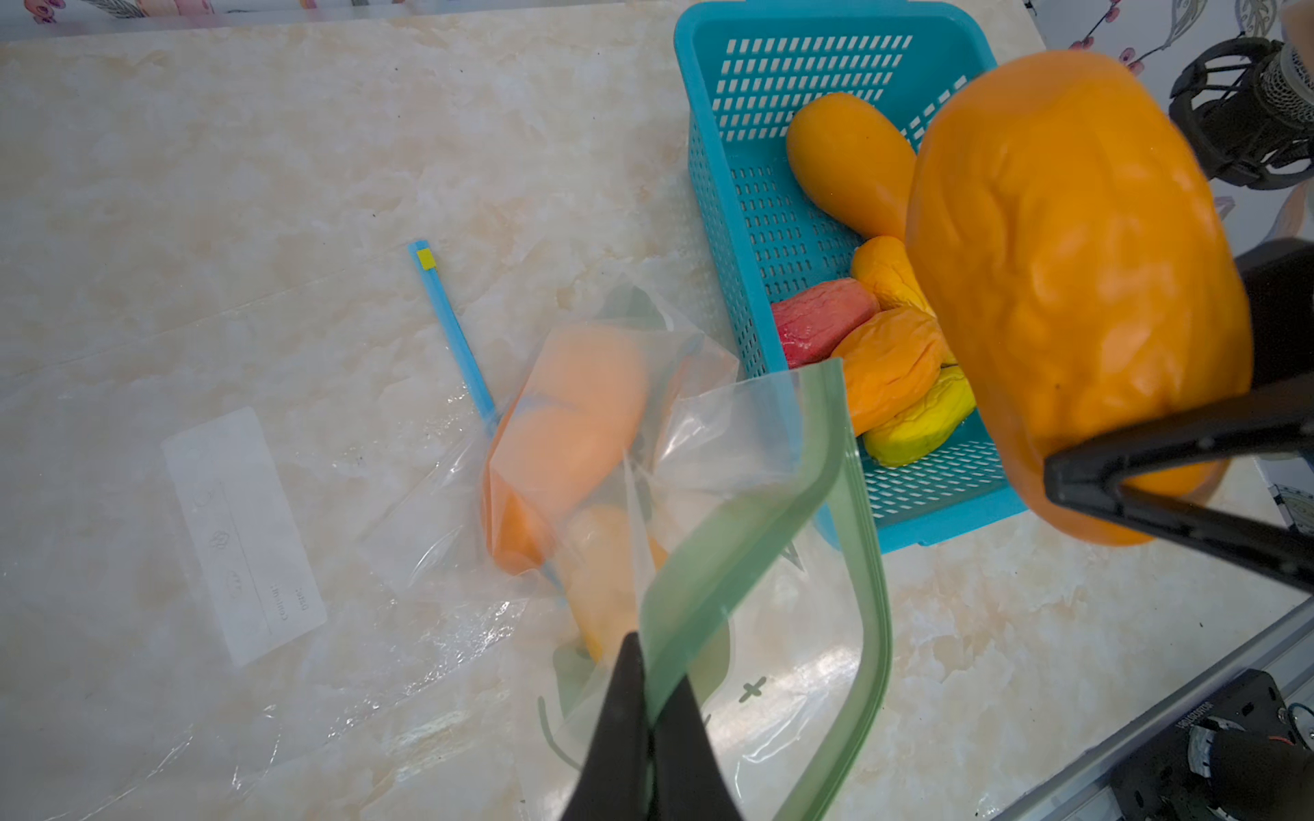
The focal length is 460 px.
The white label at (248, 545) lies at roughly 27.9 cm from the camera.
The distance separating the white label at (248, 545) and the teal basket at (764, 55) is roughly 46.2 cm.
